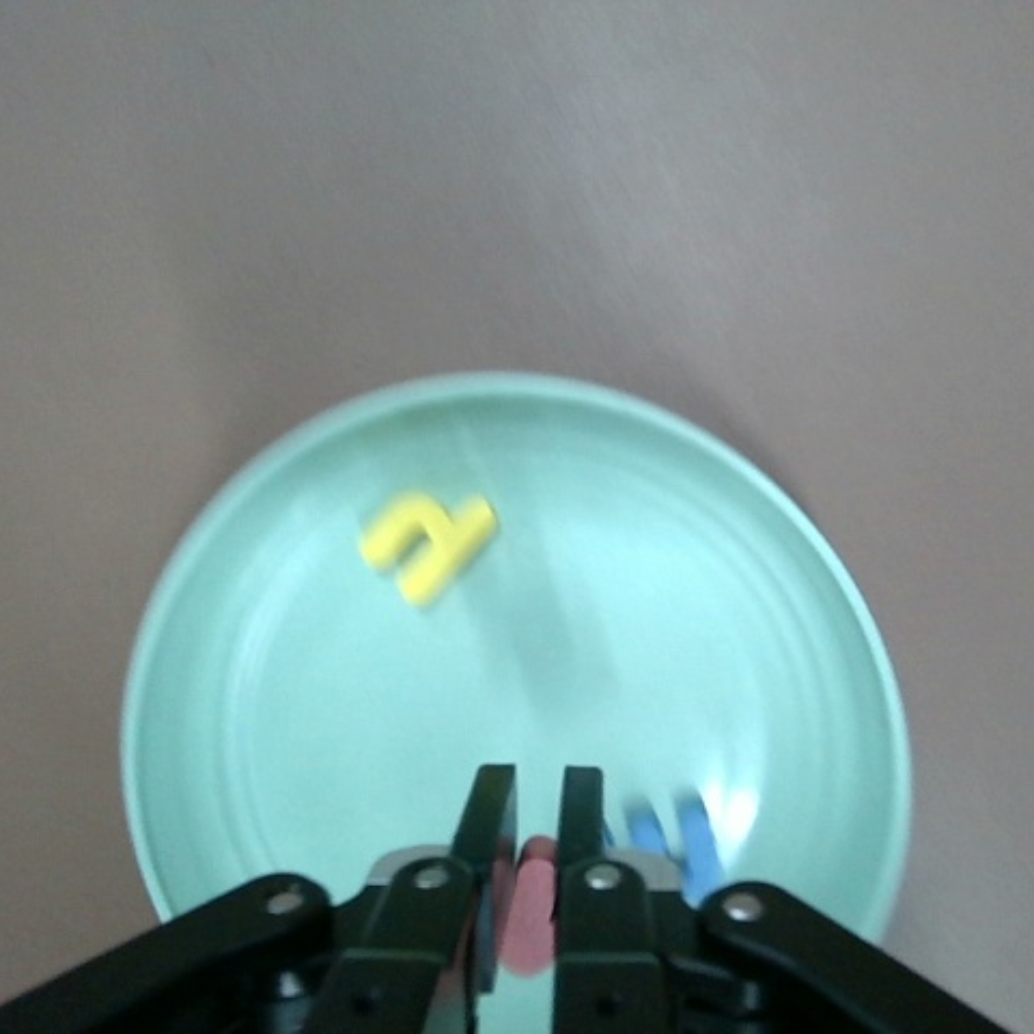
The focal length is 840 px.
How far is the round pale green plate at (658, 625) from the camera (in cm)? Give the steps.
True size ≈ 18.7 cm
Edge pixels: (139, 639), (888, 662)
Size in pixels = √((888 − 139)² + (662 − 639)²) = 749 px
Depth = focal length × true size / size in pixels = 840 × 18.7 / 749 = 21.0 cm
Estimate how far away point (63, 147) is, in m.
0.234
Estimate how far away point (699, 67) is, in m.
0.218
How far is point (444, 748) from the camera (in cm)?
23.2
